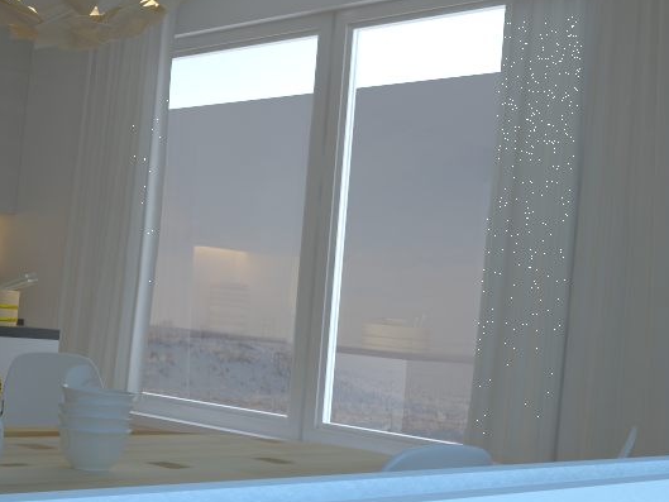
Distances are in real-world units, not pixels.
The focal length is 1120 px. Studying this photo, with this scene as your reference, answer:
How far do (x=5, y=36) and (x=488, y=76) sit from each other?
10.5ft

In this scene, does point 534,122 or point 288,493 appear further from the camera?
point 534,122

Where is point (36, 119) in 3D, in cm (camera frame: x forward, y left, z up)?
(640, 173, 76)

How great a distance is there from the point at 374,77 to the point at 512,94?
32.3 inches

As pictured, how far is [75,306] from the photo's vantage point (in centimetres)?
579

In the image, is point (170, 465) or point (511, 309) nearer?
point (170, 465)

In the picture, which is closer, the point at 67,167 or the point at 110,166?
the point at 110,166

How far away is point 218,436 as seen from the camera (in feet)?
9.95

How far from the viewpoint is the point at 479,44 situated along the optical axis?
178 inches

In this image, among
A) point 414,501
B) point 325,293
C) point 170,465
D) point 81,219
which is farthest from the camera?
point 81,219

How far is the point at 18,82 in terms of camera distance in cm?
644

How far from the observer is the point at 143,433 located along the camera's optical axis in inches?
116

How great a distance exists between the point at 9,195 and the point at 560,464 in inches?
245

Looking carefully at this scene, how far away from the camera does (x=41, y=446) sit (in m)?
2.48

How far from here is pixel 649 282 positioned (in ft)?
12.5

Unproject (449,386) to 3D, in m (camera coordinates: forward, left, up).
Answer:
(4.46, -0.45, -0.53)

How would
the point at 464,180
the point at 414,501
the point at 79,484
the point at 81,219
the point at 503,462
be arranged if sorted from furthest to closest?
the point at 81,219, the point at 464,180, the point at 503,462, the point at 79,484, the point at 414,501

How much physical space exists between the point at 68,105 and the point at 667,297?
3.68 metres

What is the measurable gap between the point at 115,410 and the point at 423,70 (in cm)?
286

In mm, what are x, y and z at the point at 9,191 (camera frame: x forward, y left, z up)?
(6408, 1892, 346)

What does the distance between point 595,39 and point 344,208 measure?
1370 mm

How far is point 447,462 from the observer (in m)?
1.55

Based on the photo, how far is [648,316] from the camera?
3.79 meters
